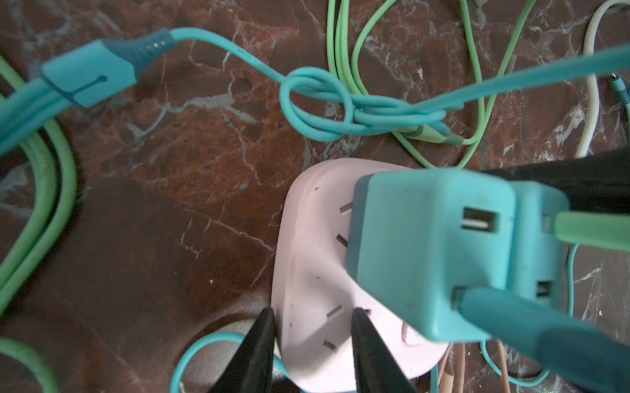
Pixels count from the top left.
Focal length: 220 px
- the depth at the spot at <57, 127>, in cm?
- 8 cm
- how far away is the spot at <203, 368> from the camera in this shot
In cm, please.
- 11 cm
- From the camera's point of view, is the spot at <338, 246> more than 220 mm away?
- no
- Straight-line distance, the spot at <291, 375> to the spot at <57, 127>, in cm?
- 13 cm
